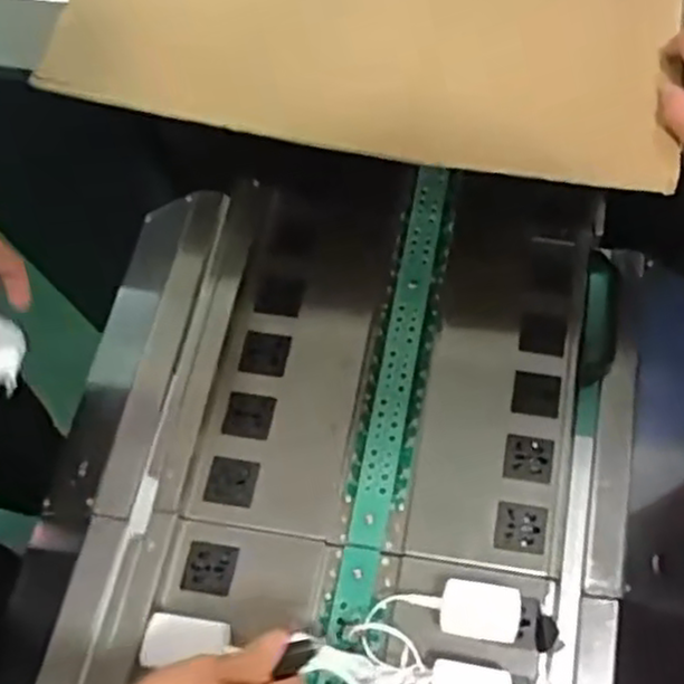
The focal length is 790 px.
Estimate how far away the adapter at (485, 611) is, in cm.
62.9
